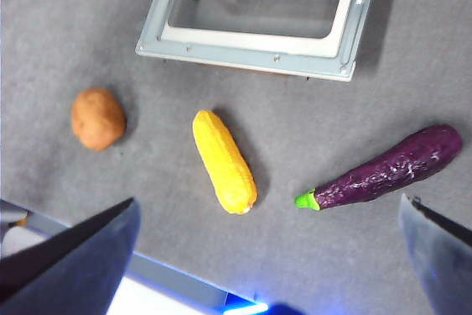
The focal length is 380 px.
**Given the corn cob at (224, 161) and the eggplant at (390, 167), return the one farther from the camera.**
The corn cob is deeper.

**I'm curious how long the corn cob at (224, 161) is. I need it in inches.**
5 inches end to end.

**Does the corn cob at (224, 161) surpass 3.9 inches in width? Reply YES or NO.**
NO

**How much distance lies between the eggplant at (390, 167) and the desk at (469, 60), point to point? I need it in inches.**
Estimated: 5 inches.

